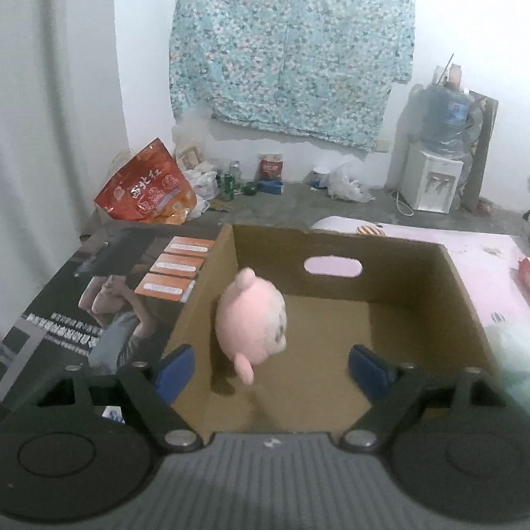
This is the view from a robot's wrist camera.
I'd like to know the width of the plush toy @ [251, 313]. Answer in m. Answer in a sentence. The span of the plush toy @ [251, 313] from edge to edge is 0.080 m.
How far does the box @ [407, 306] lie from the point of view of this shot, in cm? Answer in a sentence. The distance from the camera to the box @ [407, 306] is 39.8 cm.
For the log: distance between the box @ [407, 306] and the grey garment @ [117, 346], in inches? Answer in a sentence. The distance separating the box @ [407, 306] and the grey garment @ [117, 346] is roughly 16.9 in.
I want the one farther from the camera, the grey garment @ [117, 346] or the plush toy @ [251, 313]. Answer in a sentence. Of the grey garment @ [117, 346] and the plush toy @ [251, 313], the camera is farther from the grey garment.
